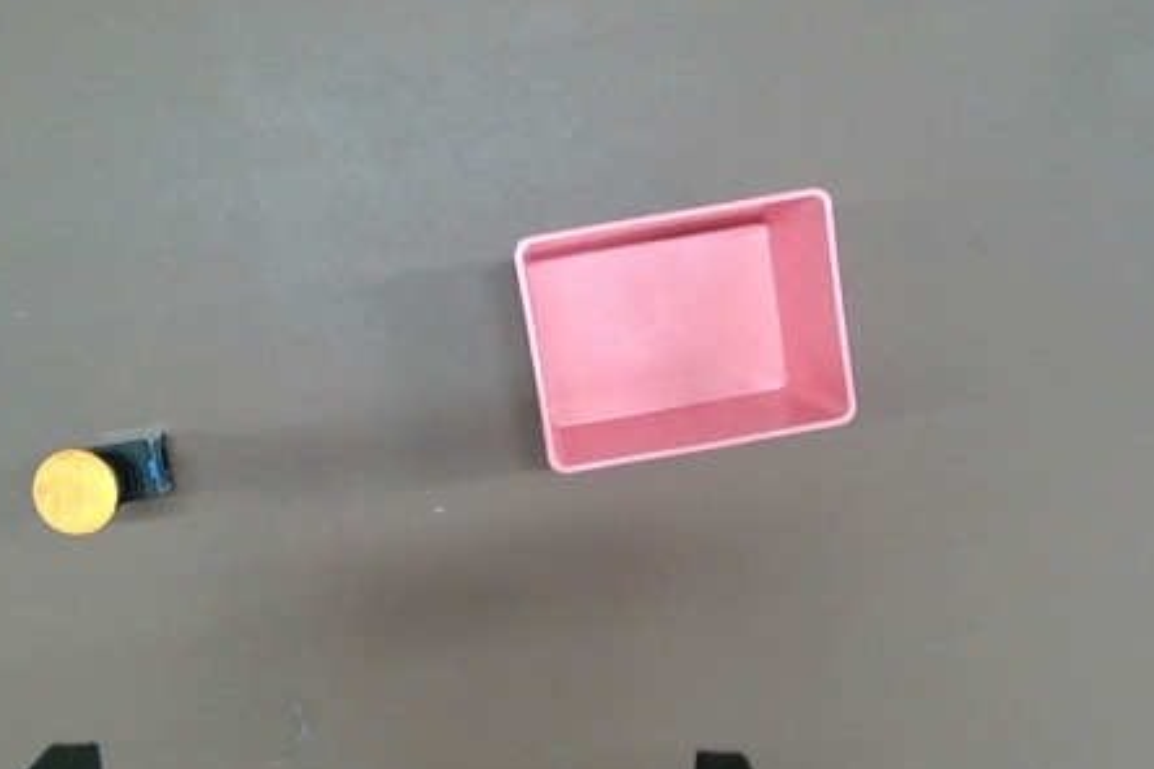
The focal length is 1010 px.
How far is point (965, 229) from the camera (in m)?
0.518
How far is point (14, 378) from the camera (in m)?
0.515
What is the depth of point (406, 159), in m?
0.506
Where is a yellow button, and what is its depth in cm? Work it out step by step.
Pixel: (79, 487)
Opposite edges: (76, 450), (76, 533)
Size in pixels = 533 - 450 = 83 px
Physical size ≈ 3.7 cm
Depth = focal length * physical size / size in pixels = 1010 * 3.7 / 83 = 45.0 cm
